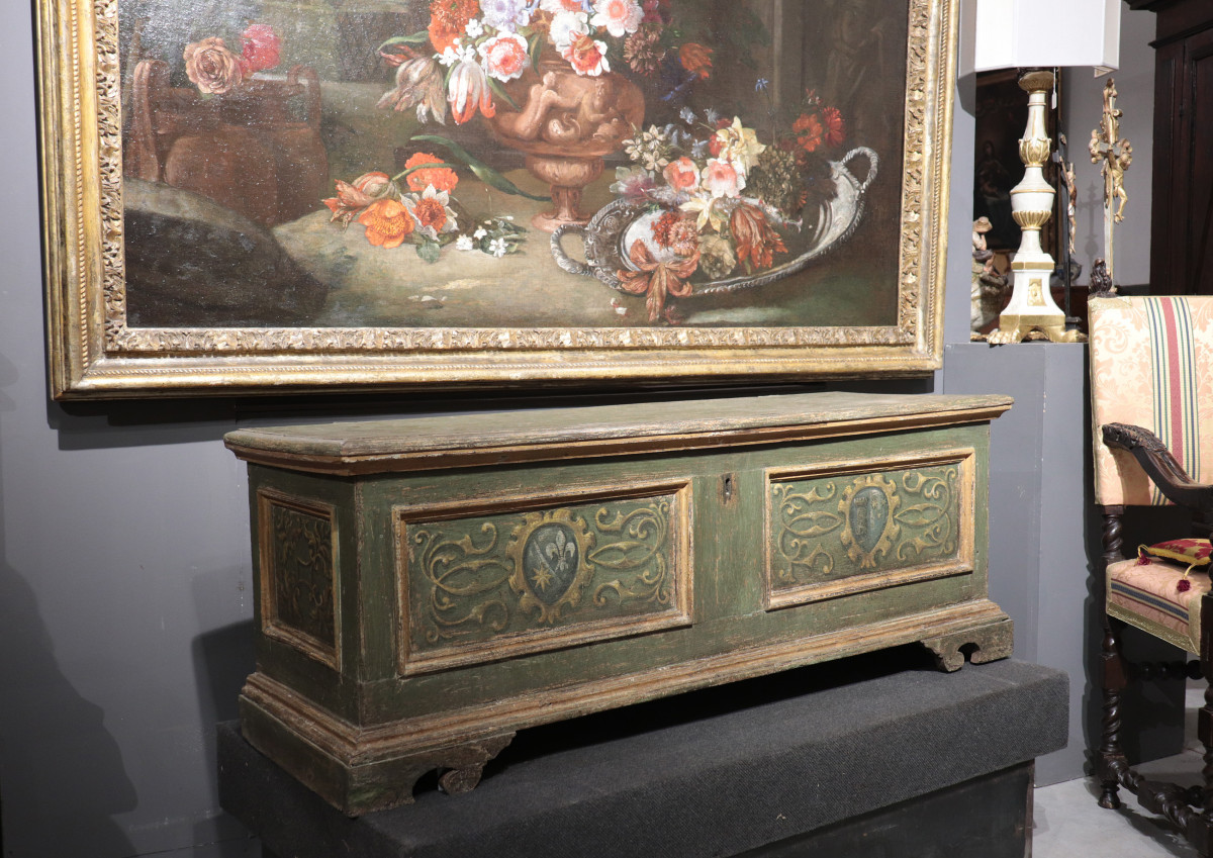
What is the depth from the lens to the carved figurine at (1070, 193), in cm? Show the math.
Opposite edges: (1059, 133), (1074, 254)
Real span across the view: about 36.9 cm
Span in pixels = sqrt((1074 - 1059)^2 + (254 - 133)^2) = 122 px
Focal length: about 1040 px
Depth = focal length * real span / span in pixels = 1040 * 36.9 / 122 = 314.6 cm
